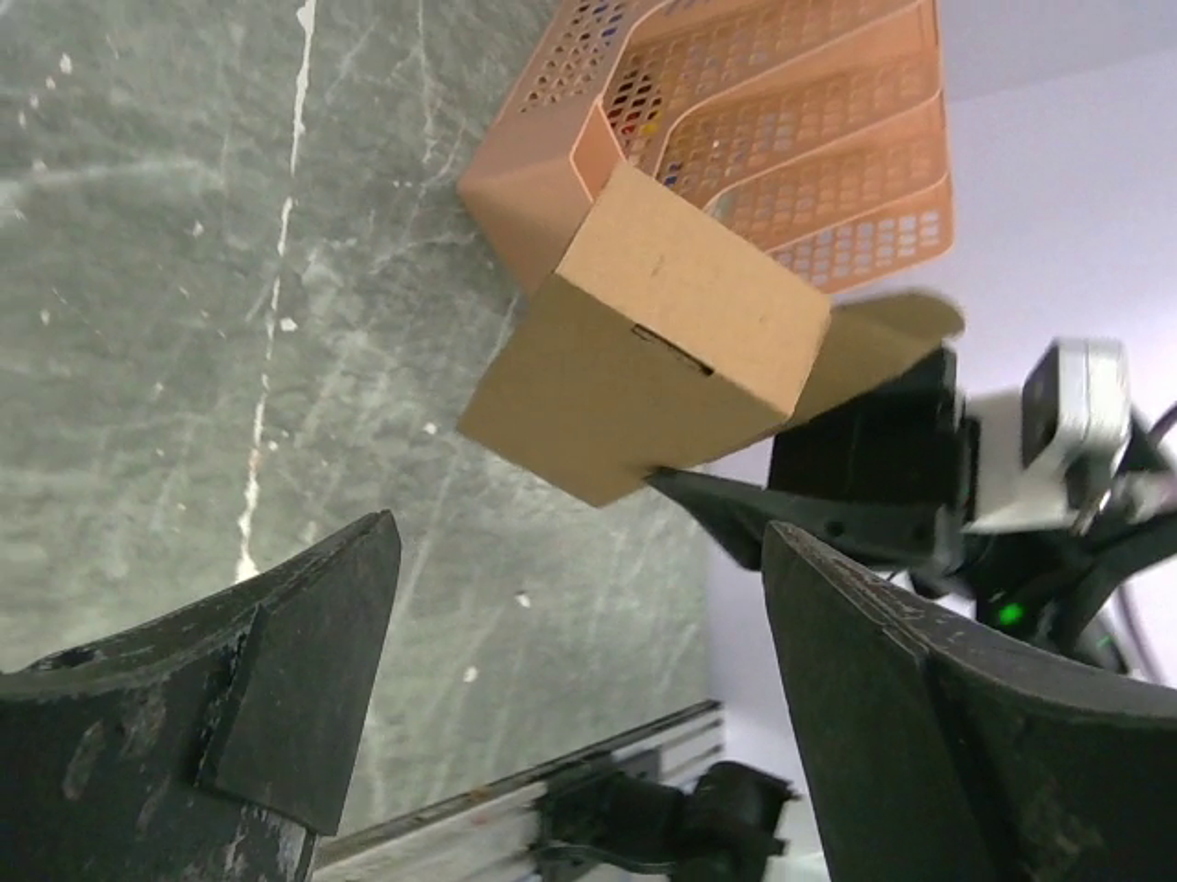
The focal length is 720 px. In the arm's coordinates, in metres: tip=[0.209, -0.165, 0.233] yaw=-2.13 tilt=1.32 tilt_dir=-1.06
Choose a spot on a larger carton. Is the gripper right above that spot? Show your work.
Larger carton: at (668, 348)
Where the gripper would land: (51, 540)
Gap right in the image ≈ 0.077 m
Gap up in the image ≈ 0.062 m
Image right, in the arm's axes = (cos(yaw), sin(yaw)) = (cos(-2.13), sin(-2.13)) = (-0.531, -0.848)
Image up, in the arm's axes = (-sin(yaw), cos(yaw)) = (0.848, -0.531)
Move = gap right * image right + gap up * image up = 0.077 * (-0.531, -0.848) + 0.062 * (0.848, -0.531) = (0.012, -0.098) m
Goal = tip + move = (0.209, -0.165) + (0.012, -0.098) = (0.221, -0.263) m
Distance to move = sqrt(0.012^2 + (-0.098)^2) = 0.099 m
Lined up (within 0.02 m)? 0.099 >= 0.02, so no
